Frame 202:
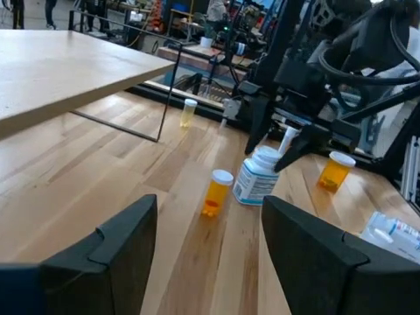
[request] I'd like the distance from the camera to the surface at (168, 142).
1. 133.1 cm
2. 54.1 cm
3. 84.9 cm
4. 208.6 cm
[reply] 2
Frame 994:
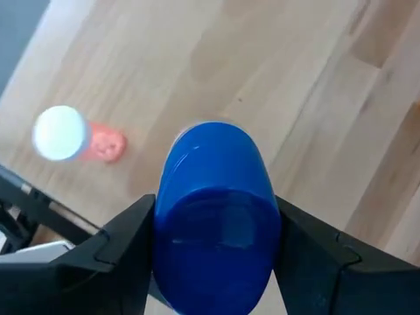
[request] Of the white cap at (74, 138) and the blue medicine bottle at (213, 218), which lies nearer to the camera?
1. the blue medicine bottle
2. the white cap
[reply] 1
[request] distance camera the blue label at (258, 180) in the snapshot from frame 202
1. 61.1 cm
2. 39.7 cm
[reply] 2
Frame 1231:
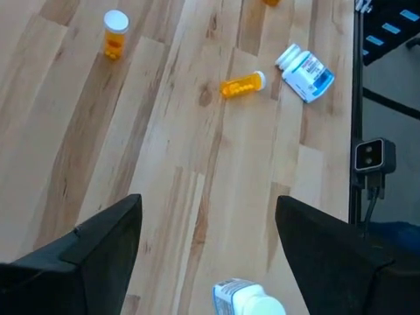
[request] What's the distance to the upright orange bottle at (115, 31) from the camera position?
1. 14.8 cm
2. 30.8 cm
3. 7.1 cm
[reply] 2
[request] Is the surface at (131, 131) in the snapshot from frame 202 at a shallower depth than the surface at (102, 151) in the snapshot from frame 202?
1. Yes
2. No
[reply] 2
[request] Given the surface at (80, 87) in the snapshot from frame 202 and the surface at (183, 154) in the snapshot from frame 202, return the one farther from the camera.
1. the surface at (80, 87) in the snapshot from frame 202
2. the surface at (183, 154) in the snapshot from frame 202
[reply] 2
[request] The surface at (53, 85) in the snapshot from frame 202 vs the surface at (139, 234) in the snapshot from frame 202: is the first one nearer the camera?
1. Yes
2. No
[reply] 2
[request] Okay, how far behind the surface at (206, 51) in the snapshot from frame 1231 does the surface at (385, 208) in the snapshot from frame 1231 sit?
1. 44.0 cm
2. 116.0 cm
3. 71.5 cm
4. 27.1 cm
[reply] 2
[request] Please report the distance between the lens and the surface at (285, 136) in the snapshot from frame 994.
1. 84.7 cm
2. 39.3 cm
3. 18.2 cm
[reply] 3
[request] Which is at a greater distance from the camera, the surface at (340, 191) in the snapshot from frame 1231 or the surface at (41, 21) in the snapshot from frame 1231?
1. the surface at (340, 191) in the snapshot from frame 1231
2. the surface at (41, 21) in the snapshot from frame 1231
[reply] 1
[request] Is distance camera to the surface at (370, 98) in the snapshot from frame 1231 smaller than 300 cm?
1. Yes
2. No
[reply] 1
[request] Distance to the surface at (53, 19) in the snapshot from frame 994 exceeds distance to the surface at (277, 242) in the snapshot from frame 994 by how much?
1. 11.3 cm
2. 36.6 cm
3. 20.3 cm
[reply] 1
